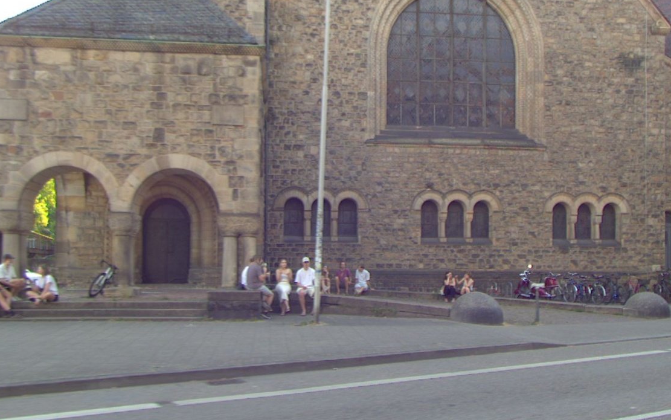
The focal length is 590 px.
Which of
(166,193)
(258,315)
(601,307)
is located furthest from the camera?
(166,193)

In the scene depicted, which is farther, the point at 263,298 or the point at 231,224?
the point at 231,224

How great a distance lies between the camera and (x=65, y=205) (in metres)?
20.1

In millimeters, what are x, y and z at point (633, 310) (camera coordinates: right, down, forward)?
(9057, 2965, 18047)

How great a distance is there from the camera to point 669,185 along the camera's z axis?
25537mm

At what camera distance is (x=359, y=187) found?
2294 centimetres

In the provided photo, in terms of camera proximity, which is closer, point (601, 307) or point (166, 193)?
point (601, 307)

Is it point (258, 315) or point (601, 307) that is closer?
point (258, 315)

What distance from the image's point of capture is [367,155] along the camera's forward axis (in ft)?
75.8

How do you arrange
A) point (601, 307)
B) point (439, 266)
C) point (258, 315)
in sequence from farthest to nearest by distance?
point (439, 266)
point (601, 307)
point (258, 315)

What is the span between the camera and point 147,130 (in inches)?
603

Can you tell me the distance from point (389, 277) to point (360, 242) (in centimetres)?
173

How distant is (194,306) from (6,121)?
6599 mm

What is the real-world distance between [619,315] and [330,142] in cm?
1169

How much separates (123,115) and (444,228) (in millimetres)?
13174

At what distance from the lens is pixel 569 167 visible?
79.0 feet

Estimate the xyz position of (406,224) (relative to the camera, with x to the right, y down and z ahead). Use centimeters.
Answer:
(273, 56, 2308)

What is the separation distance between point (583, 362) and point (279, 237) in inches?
582

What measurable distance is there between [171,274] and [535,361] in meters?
15.2

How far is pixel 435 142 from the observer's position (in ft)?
76.9

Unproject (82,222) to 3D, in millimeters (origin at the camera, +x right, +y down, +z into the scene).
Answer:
(-8600, 428, 20092)

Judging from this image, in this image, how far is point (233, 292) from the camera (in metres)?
13.5

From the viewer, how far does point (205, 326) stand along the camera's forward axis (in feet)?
38.5
